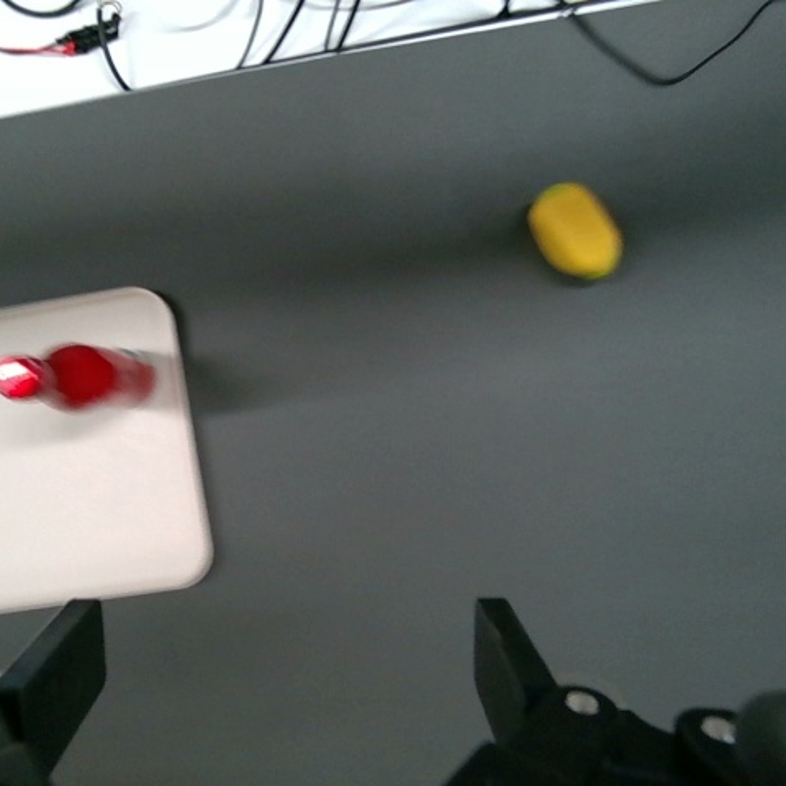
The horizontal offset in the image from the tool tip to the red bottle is 159mm left.
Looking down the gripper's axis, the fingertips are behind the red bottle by 277mm.
